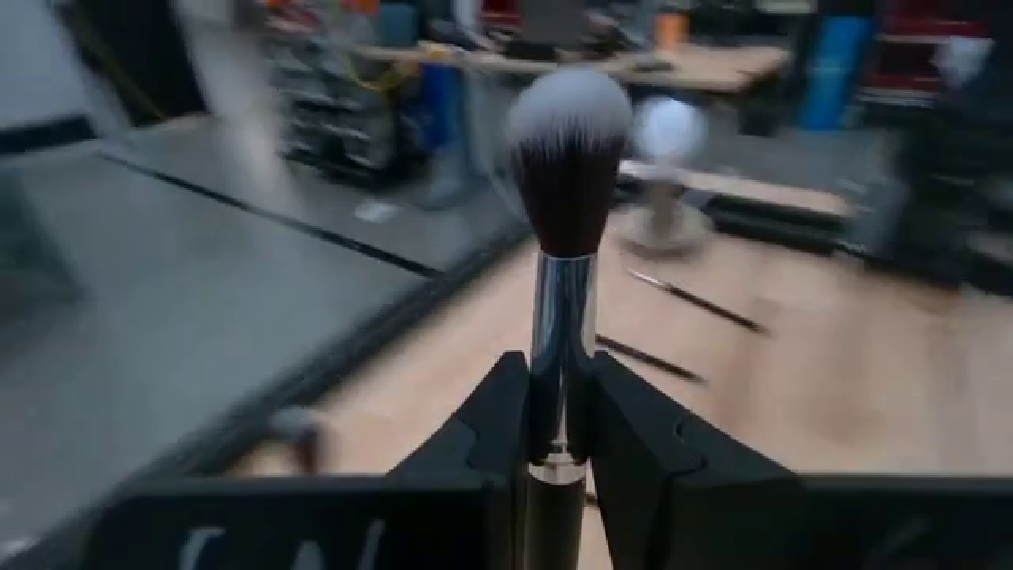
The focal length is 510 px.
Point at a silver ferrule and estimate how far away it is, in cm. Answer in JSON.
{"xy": [564, 290], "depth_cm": 8.6}
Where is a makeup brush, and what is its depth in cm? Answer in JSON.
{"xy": [572, 113], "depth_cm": 7.7}
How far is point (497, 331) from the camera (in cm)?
45.6
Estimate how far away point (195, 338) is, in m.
1.96
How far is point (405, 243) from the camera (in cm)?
253.6
